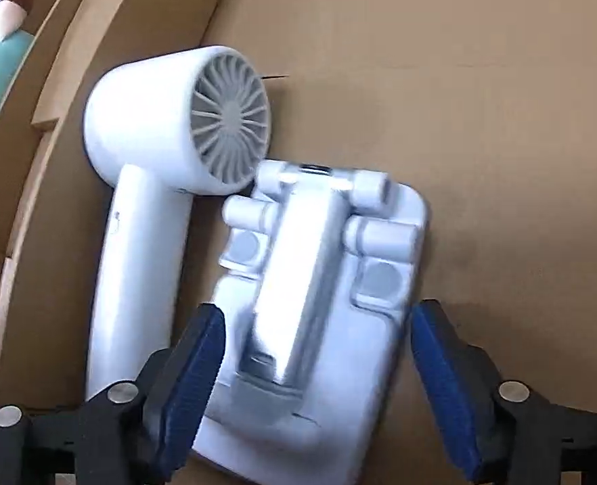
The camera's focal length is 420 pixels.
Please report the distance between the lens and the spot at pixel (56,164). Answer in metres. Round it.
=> Approximately 0.13 metres.
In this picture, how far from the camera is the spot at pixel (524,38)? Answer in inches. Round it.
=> Approximately 5 inches.
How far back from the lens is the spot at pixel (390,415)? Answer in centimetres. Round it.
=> Approximately 12 centimetres.
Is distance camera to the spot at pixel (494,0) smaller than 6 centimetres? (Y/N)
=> N.
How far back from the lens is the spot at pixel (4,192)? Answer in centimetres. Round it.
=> Approximately 17 centimetres.
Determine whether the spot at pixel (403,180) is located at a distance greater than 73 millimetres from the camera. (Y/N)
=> Y.
